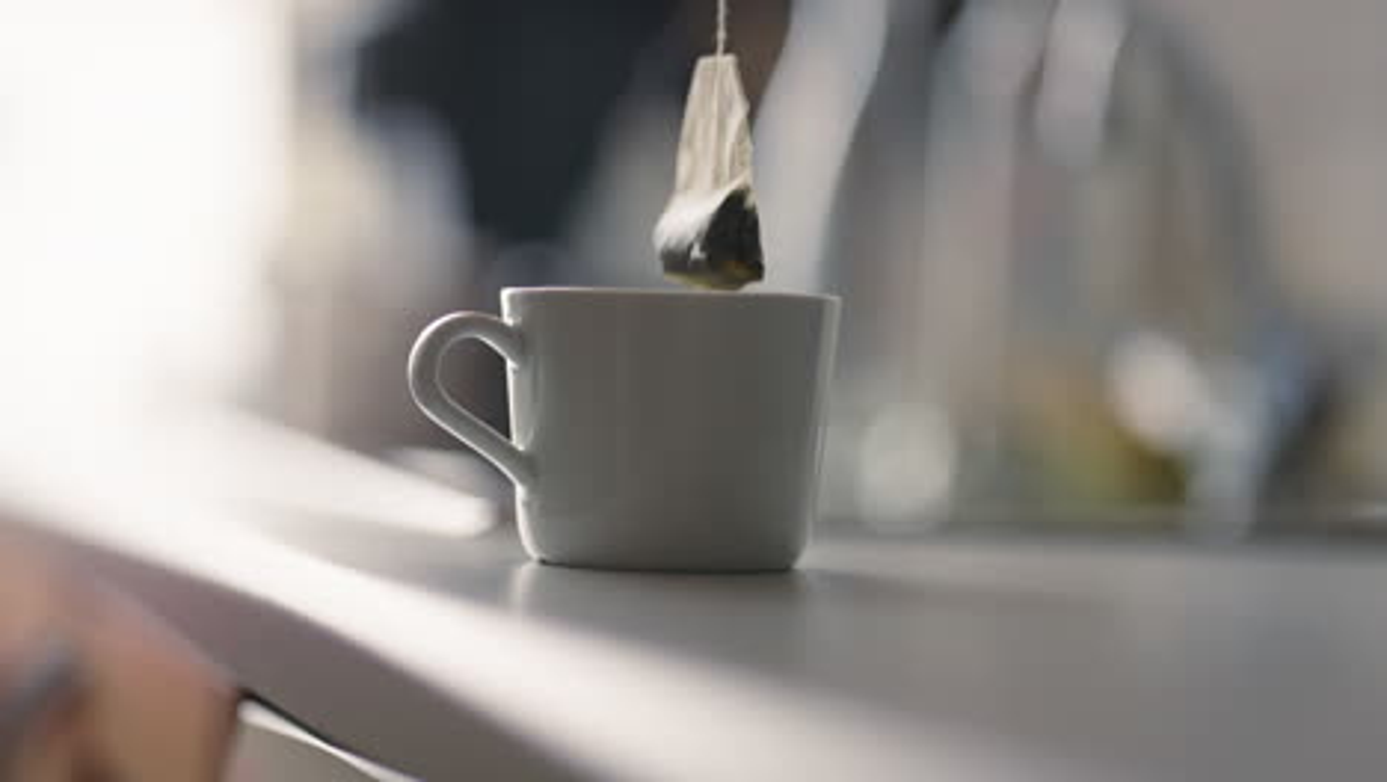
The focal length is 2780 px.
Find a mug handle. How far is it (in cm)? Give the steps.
Position in the image: (448, 407)
Opposite edges: (443, 318), (517, 484)
Size in the image = √((517 − 443)² + (484 − 318)²) = 182 px
Physical size ≈ 4.8 cm
Distance = focal length × physical size ÷ size in the image = 2780 × 4.8 ÷ 182 = 73.3 cm
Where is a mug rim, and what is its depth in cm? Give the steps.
Position in the image: (659, 294)
Opposite edges: (502, 291), (837, 297)
Size in the image = √((837 − 502)² + (297 − 291)²) = 335 px
Physical size ≈ 8.7 cm
Distance = focal length × physical size ÷ size in the image = 2780 × 8.7 ÷ 335 = 72.2 cm
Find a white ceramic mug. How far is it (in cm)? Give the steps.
Position in the image: (650, 422)
Opposite edges: (410, 383), (819, 448)
Size in the image = √((819 − 410)² + (448 − 383)²) = 414 px
Physical size ≈ 10.7 cm
Distance = focal length × physical size ÷ size in the image = 2780 × 10.7 ÷ 414 = 71.9 cm
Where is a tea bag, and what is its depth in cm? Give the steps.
Position in the image: (712, 188)
Opposite edges: (709, 285), (718, 54)
Size in the image = √((718 − 709)² + (285 − 54)²) = 231 px
Physical size ≈ 6.0 cm
Distance = focal length × physical size ÷ size in the image = 2780 × 6.0 ÷ 231 = 72.2 cm
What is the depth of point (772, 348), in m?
0.72
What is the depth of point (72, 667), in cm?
78.2
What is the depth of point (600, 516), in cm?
71.7
